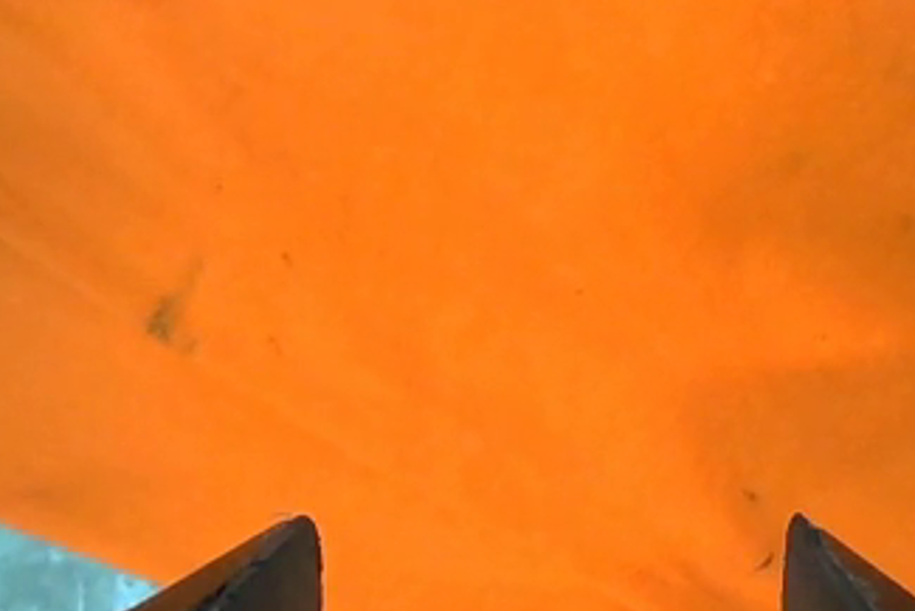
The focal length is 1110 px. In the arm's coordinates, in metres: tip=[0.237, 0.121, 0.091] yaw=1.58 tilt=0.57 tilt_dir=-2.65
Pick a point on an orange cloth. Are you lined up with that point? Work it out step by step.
Orange cloth: pixel (204, 142)
Spot straight below the gripper: (674, 364)
Offset right in the picture ≈ -0.103 m
Offset up in the picture ≈ 0.039 m
Picture right, in the arm's axes = (cos(yaw), sin(yaw)) = (cos(1.58), sin(1.58)) = (-0.009, 1.000)
Picture up, in the arm's axes = (-sin(yaw), cos(yaw)) = (-1.000, -0.009)
Move = offset right · picture right + offset up · picture up = -0.103 · (-0.009, 1.000) + 0.039 · (-1.000, -0.009) = (-0.038, -0.103) m
Target = tip + move = (0.237, 0.121) + (-0.038, -0.103) = (0.199, 0.018) m
Distance to move = √((-0.038)² + (-0.103)²) = 0.110 m
Lined up (within 0.02 m)? 0.110 ≥ 0.02, so no
